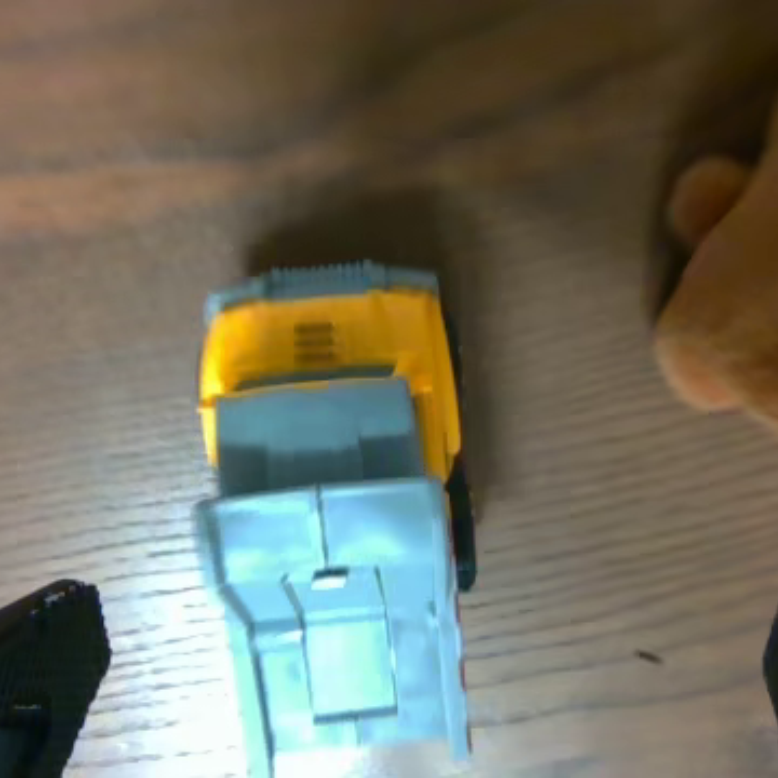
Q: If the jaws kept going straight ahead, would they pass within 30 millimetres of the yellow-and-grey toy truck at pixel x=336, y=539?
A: Yes
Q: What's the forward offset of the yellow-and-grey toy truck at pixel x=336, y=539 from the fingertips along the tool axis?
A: The yellow-and-grey toy truck at pixel x=336, y=539 is 33 millimetres ahead.
